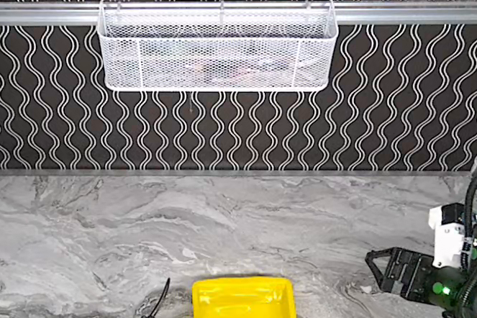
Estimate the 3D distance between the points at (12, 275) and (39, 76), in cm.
40.5
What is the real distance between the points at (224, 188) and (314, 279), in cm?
29.9
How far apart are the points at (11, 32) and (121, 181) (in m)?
0.379
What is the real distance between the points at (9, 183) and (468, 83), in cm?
99.4
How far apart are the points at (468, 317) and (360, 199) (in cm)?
57.6
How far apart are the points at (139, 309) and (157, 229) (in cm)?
19.4
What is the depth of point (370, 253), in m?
0.808
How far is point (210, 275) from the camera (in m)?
1.060
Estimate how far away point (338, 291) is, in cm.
103.6
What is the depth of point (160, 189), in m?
1.204
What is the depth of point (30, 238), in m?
1.116
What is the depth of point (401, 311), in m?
1.010
